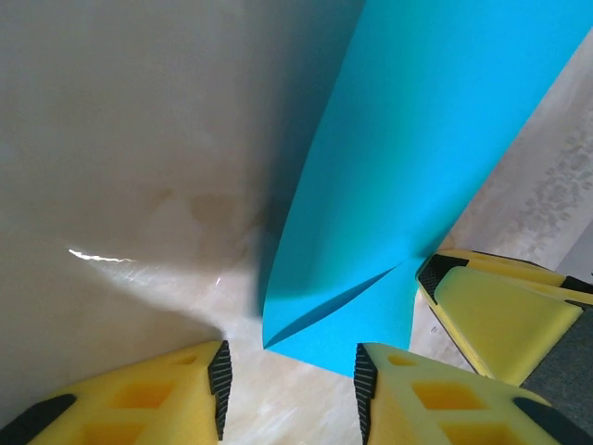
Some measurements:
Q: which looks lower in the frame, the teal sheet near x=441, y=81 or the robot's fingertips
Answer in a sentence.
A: The robot's fingertips are lower in the frame.
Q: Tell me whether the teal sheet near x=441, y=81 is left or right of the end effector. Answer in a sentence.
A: With the gripper as reference, the teal sheet sits to the right.
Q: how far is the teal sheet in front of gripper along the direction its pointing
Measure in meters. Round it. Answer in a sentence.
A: Depth-wise, along the approach, the teal sheet lies in front of the fingers by 0.03 m.
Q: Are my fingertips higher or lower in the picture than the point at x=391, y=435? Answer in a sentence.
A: In the picture, the fingertips appear higher than the point at x=391, y=435.
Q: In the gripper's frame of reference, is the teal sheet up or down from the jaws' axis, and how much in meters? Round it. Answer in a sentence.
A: Measured in the wrist cam image, the teal sheet's vertical distance from the end effector's aim line is 0.06 m up.
